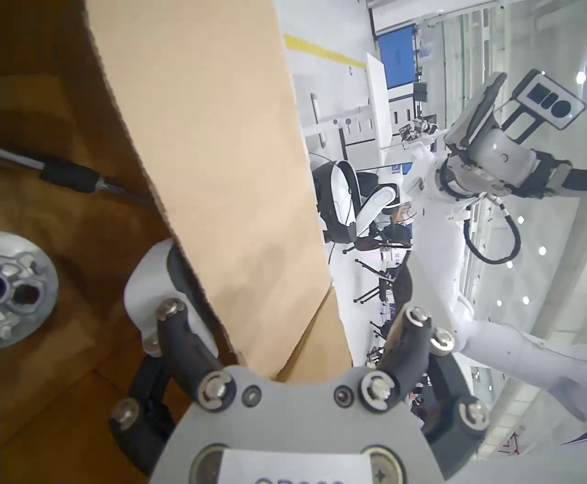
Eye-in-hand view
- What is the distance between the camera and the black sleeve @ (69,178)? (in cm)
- approximately 14.6 centimeters
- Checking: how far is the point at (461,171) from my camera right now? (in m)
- approximately 0.244 meters
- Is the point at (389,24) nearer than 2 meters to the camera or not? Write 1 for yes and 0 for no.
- 0
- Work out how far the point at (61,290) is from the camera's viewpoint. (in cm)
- approximately 15.4 centimeters
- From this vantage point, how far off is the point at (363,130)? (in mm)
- approximately 2697 millimeters
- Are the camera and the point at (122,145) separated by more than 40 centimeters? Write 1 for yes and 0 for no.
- 0
